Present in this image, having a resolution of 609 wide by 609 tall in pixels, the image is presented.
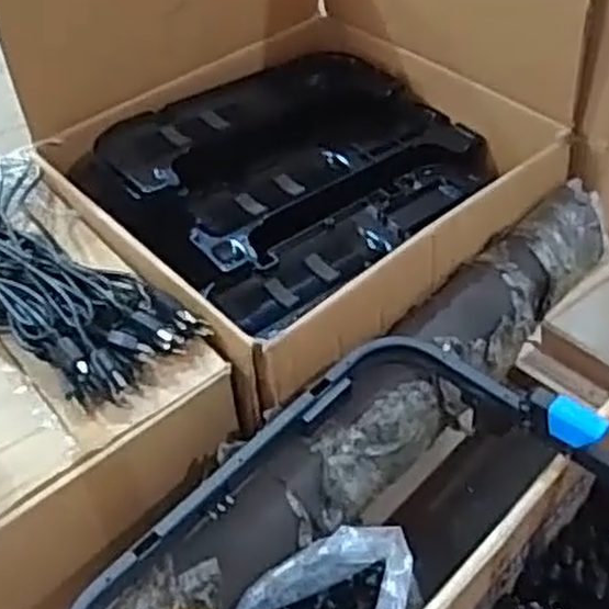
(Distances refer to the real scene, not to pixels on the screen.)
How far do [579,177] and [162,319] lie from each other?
643 mm

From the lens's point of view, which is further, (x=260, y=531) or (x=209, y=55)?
(x=209, y=55)

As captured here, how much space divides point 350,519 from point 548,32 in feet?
2.21

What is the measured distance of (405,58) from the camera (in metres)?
1.31

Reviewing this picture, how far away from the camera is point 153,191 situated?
1.08 meters

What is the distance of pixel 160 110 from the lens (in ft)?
3.94

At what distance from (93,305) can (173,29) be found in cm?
49.2

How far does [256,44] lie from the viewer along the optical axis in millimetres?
1318

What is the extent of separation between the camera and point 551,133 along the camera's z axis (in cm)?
114.0

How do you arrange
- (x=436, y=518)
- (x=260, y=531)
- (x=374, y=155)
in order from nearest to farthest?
(x=260, y=531)
(x=436, y=518)
(x=374, y=155)

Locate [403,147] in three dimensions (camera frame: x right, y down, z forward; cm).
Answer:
(15.3, -24.4, 124.5)

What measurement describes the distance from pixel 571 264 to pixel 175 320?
0.54 m

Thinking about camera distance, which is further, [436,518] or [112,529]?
[436,518]

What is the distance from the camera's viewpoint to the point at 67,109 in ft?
3.79

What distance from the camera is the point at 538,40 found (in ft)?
3.55

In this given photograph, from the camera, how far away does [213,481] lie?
83.1cm

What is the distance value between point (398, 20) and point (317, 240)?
0.42m

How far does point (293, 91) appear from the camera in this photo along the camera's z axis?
1.27 m

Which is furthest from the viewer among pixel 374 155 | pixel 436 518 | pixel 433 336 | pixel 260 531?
pixel 374 155

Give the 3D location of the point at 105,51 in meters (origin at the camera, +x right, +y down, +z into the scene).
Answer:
(-0.286, -0.366, 1.149)

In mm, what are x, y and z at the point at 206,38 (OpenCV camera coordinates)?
(-151, -410, 1228)

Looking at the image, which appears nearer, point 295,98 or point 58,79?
point 58,79

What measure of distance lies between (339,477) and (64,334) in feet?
1.10
